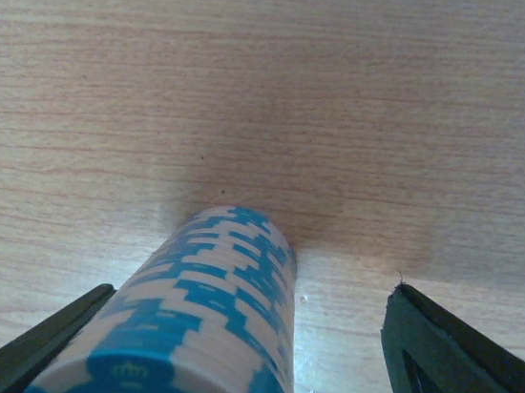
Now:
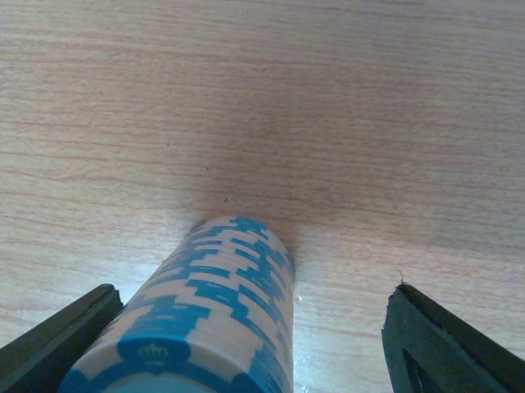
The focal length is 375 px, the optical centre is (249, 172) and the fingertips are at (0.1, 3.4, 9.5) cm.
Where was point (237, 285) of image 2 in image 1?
[234, 288]
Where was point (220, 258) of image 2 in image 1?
[215, 254]
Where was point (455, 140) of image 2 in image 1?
[477, 121]
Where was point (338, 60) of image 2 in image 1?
[345, 34]
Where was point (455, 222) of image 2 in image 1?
[477, 212]
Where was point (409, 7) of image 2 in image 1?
out of view
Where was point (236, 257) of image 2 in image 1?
[234, 253]
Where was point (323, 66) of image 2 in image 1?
[327, 41]
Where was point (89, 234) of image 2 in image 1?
[77, 230]
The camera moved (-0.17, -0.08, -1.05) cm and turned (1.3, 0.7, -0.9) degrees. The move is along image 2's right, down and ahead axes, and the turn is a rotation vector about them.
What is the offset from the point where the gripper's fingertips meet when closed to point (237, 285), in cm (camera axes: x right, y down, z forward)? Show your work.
In image 1: (234, 288)
Lens distortion: small
Corrected for the turn = (234, 288) rotated by (-1.3, -0.7, 0.9) degrees = (227, 297)
Disparity in y = 297 - 285 = 12 px
Pixels from centre = 297 - 172 = 125 px
Depth = (focal length * move down - pixels from centre * move ahead) / disparity = (375 * (-0.08) - 125 * (-1.05)) / 12 = (-30 - (-131.25)) / 12 = 101.25 / 12 = 8.4 cm
Right of the camera = (x - centre x) * depth / focal length = (237 - 249) * 8.4 / 375 = -0.3 cm
Down from the camera = (y - centre y) * depth / focal length = (285 - 172) * 8.4 / 375 = 2.5 cm
From the fingertips = (right, down, depth) - fingertips = (-0.3, 2.5, 8.4) - (0.1, 3.4, 9.5) = (-0.4, -0.9, -1.1) cm
Would closing now pinch that exact spot? maybe
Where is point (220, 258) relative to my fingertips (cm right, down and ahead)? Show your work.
In image 1: (215, 254)
Lens distortion: small
Corrected for the turn = (215, 254) rotated by (-1.3, -0.7, 0.9) degrees = (209, 262)
Disparity in x = 209 - 220 = -11 px
Pixels from centre = 209 - 249 = -40 px
Depth = (focal length * move right - pixels from centre * move ahead) / disparity = (375 * (-0.17) - (-40) * (-1.05)) / (-11) = (-63.75 - 42) / (-11) = -105.75 / (-11) = 9.6 cm
Right of the camera = (x - centre x) * depth / focal length = (220 - 249) * 9.6 / 375 = -0.7 cm
Down from the camera = (y - centre y) * depth / focal length = (258 - 172) * 9.6 / 375 = 2.2 cm
From the fingertips = (right, down, depth) - fingertips = (-0.7, 2.2, 9.6) - (0.1, 3.4, 9.5) = (-0.8, -1.2, 0.1) cm
Would closing now pinch that exact spot? maybe
